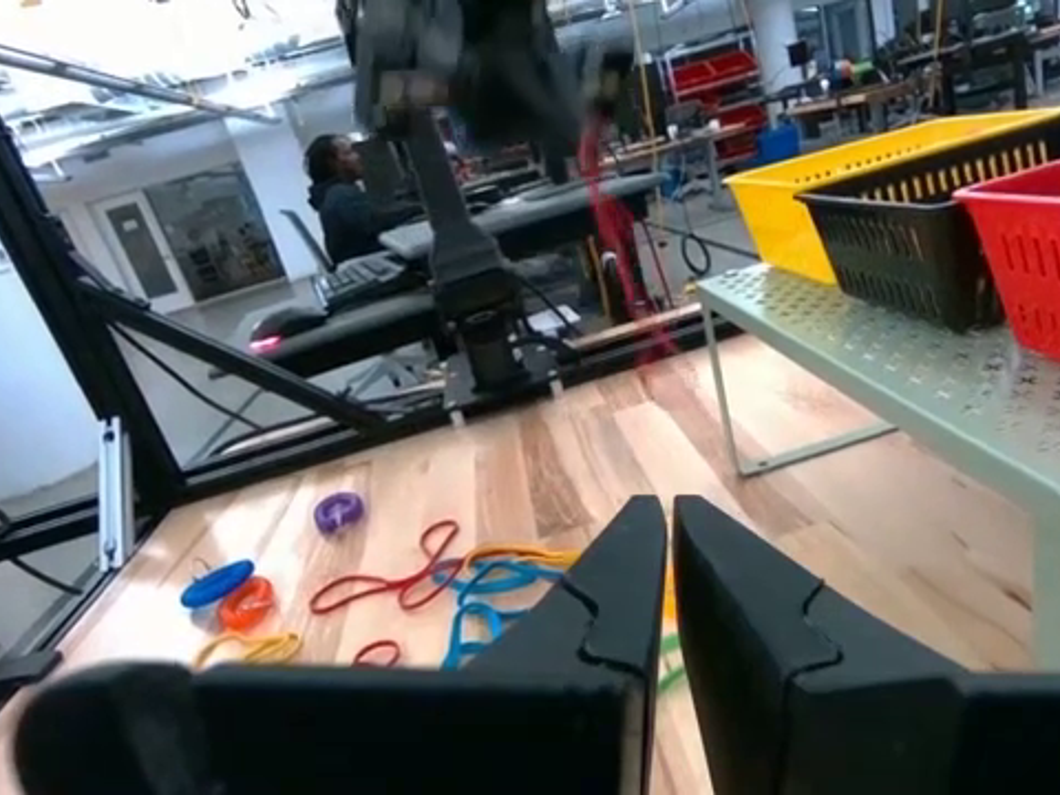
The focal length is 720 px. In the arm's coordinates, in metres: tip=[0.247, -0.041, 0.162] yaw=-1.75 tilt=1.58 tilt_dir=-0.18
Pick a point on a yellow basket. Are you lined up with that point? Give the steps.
Yellow basket: at (767, 186)
Spot straight below the gripper: below the picture
Gap right in the picture ≈ 0.082 m
Gap up in the picture ≈ 0.297 m
Picture right, in the arm's axes = (cos(yaw), sin(yaw)) = (cos(-1.75), sin(-1.75)) = (-0.178, -0.984)
Picture up, in the arm's axes = (-sin(yaw), cos(yaw)) = (0.984, -0.178)
Move = gap right × picture right + gap up × picture up = 0.082 × (-0.178, -0.984) + 0.297 × (0.984, -0.178) = (0.278, -0.134) m
Target = tip + move = (0.247, -0.041) + (0.278, -0.134) = (0.525, -0.175) m
Distance to move = √(0.278² + (-0.134)²) = 0.309 m
Lined up (within 0.02 m)? 0.309 ≥ 0.02, so no
